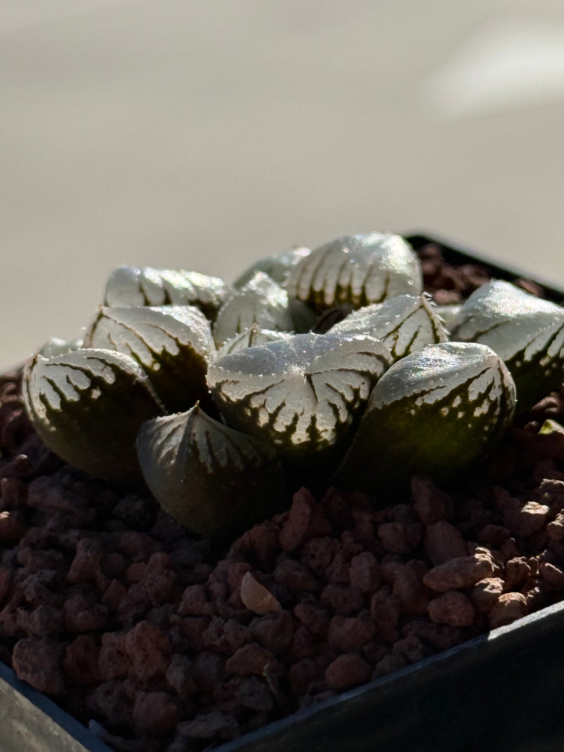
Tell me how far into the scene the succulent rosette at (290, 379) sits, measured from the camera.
~15.4 cm
